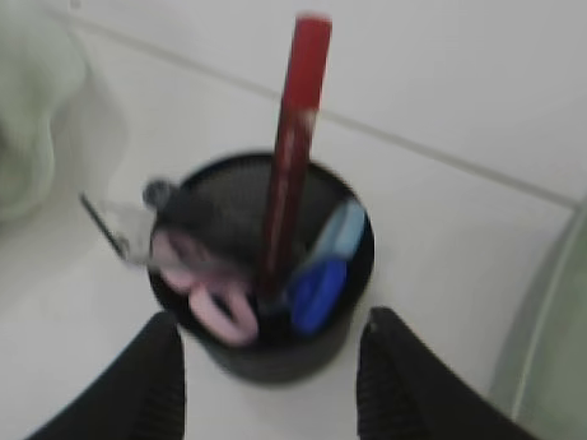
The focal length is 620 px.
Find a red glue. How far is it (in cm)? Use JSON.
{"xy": [290, 157], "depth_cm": 19.3}
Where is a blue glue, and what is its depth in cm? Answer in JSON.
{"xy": [318, 277], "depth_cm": 20.7}
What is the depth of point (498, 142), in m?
0.359
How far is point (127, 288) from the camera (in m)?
0.331
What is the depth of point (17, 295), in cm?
33.4
